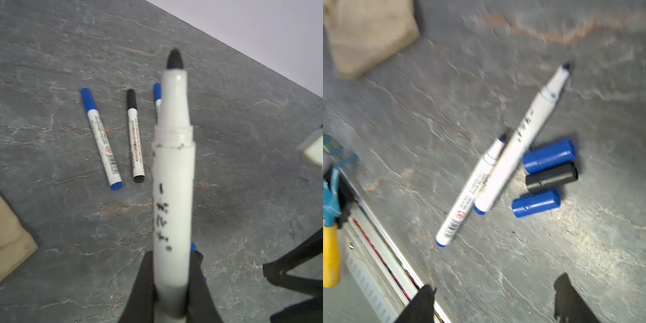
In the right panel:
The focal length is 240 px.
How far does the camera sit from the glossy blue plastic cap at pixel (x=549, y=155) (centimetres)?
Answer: Maybe 15.4 cm.
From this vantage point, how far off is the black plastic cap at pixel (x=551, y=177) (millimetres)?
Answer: 156 mm, roughly.
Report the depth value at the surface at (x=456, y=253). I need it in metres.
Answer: Somewhere near 0.236 m.
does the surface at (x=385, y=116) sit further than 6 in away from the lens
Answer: Yes.
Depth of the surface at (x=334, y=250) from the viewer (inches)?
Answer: 14.0 in.
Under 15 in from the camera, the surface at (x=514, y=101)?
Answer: Yes.
